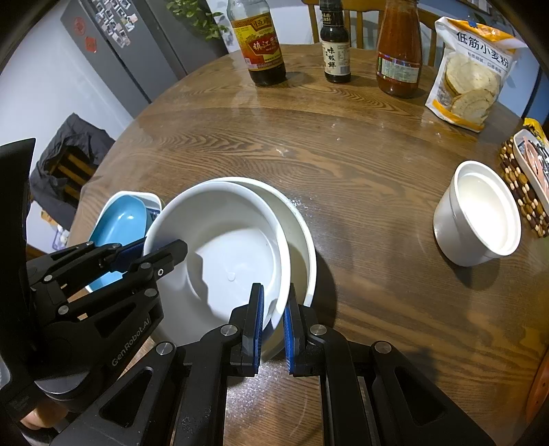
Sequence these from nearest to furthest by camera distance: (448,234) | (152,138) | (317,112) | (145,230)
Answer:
(448,234), (145,230), (317,112), (152,138)

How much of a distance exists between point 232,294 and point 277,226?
0.076 meters

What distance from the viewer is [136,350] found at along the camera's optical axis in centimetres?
7.1

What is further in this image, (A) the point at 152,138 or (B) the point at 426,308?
(A) the point at 152,138

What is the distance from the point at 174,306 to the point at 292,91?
33.9cm

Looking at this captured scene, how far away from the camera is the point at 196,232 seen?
165 millimetres

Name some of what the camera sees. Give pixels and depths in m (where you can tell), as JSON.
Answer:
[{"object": "larger cream bowl", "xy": [304, 240], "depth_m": 0.129}, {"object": "white cup", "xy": [477, 213]}, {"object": "flour bag", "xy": [470, 72]}, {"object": "blue plate", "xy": [120, 220], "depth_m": 0.240}, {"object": "white bowl", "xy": [223, 261], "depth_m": 0.165}]

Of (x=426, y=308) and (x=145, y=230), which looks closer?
(x=426, y=308)

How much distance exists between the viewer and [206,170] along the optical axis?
0.822ft

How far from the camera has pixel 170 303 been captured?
0.478 ft

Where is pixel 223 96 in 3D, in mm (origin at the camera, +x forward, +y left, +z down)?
(325, 90, -257)

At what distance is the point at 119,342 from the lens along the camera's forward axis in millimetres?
62

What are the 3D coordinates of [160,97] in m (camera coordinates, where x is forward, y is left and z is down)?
(0.419, 0.298, -0.364)

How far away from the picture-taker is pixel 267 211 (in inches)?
4.57

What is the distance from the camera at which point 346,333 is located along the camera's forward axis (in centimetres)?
15.1

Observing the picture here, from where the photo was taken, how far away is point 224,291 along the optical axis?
160mm

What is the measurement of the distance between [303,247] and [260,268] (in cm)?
4.1

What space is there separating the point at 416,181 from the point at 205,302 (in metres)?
0.239
